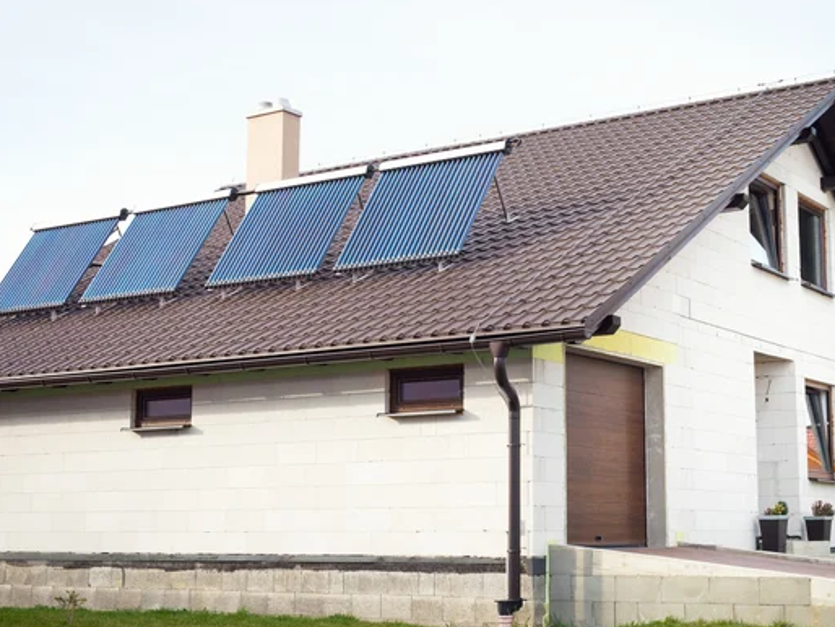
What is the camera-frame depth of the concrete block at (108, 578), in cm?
1545.3
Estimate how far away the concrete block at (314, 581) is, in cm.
1382.8
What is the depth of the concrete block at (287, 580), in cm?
1403.1
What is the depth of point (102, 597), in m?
15.391
